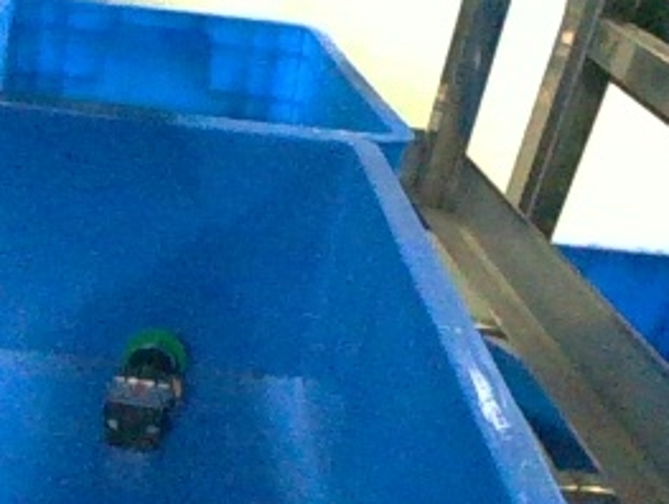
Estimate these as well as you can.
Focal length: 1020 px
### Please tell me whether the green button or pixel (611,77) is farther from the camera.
pixel (611,77)

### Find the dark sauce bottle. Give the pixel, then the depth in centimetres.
I don't see a dark sauce bottle.

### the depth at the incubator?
The camera can't see the incubator from here.

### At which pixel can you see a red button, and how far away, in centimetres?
I can't see the red button here.

